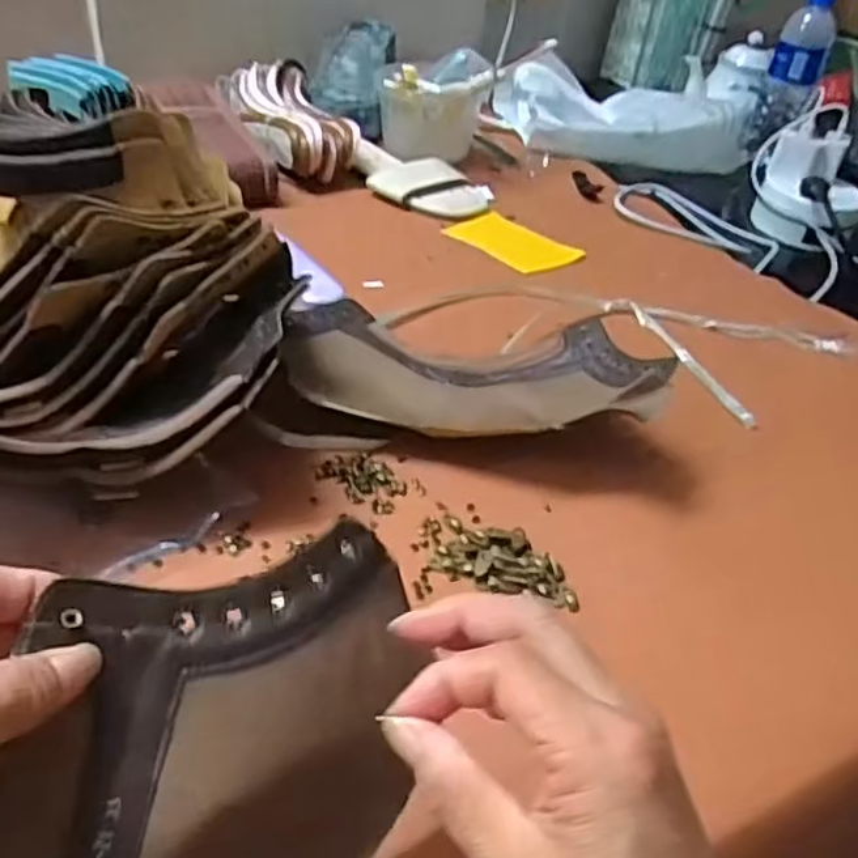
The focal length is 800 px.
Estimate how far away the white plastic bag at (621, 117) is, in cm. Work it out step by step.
Opposite edges: (494, 90), (747, 154)
Real span: about 36.3 cm
Span in the image = sqrt((747 - 494)^2 + (154 - 90)^2) = 261 px
Depth = focal length * real span / span in the image = 800 * 36.3 / 261 = 111.3 cm
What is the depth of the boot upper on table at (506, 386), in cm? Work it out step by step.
Opposite edges: (282, 359), (668, 387)
Real span: about 27.4 cm
Span in the image = sqrt((668 - 282)^2 + (387 - 359)^2) = 387 px
Depth = focal length * real span / span in the image = 800 * 27.4 / 387 = 56.6 cm
